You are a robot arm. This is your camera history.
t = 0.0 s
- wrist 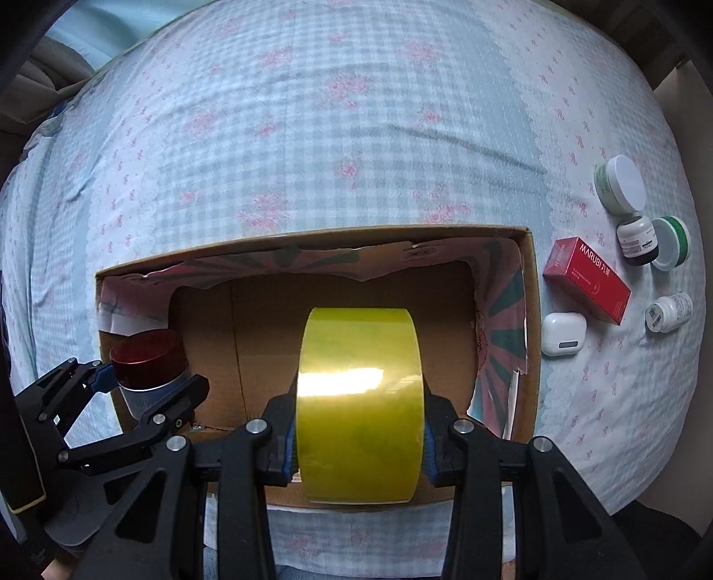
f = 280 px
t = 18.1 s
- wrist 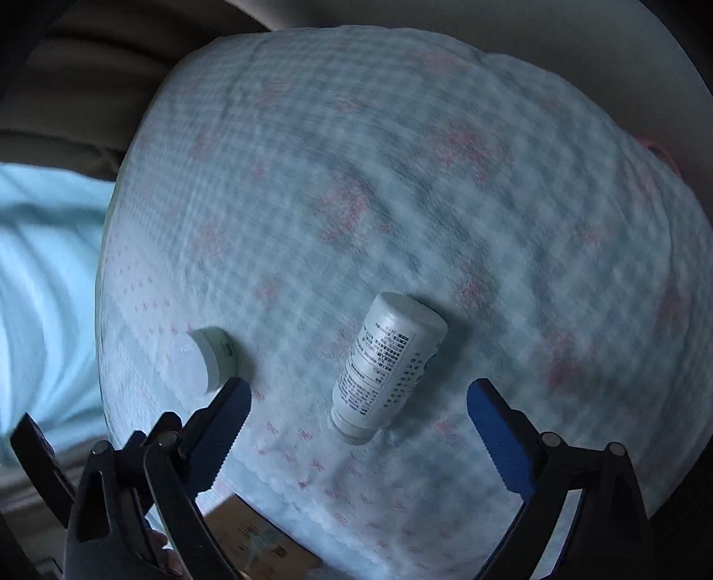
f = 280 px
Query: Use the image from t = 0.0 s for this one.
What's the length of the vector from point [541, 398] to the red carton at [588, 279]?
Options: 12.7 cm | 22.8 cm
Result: 12.7 cm
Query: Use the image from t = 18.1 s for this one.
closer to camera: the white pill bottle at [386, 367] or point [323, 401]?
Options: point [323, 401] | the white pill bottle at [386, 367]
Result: the white pill bottle at [386, 367]
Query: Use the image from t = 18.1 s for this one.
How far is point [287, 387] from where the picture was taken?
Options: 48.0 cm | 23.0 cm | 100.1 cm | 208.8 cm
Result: 23.0 cm
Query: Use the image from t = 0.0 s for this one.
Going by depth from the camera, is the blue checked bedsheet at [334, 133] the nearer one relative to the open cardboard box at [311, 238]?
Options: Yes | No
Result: No
